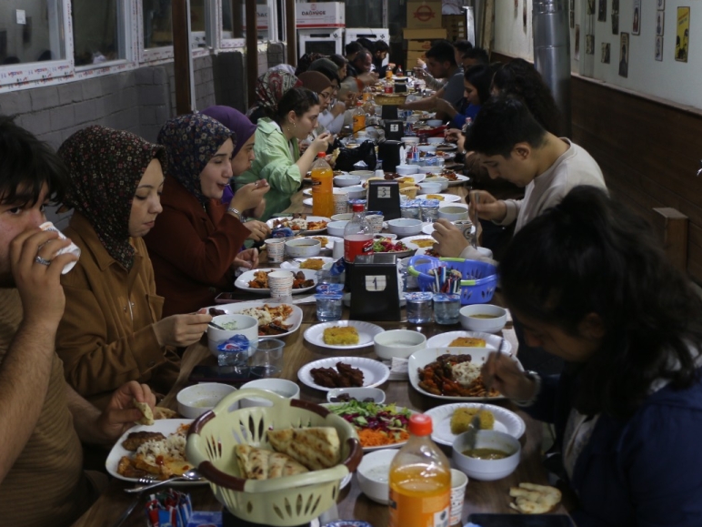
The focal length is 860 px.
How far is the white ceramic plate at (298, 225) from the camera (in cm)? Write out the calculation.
Opposite edges: (266, 222), (330, 221)
Real span ≈ 30.3 cm
Span in the image = √((330 - 266)² + (222 - 221)²) = 64 px
Depth = focal length × real span / span in the image = 860 × 30.3 / 64 = 407.2 cm
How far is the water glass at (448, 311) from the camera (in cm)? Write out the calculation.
Opposite edges: (447, 293), (447, 325)
Real span ≈ 9.7 cm
Span in the image = 325 - 293 = 32 px
Depth = focal length × real span / span in the image = 860 × 9.7 / 32 = 260.7 cm
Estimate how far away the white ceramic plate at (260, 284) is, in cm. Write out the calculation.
Opposite edges: (233, 283), (314, 281)
Real span ≈ 29.6 cm
Span in the image = √((314 - 233)² + (283 - 281)²) = 81 px
Depth = focal length × real span / span in the image = 860 × 29.6 / 81 = 314.3 cm
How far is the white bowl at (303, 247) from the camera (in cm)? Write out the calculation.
Opposite edges: (284, 247), (321, 246)
Real span ≈ 15.1 cm
Span in the image = √((321 - 284)² + (247 - 246)²) = 37 px
Depth = focal length × real span / span in the image = 860 × 15.1 / 37 = 351.0 cm
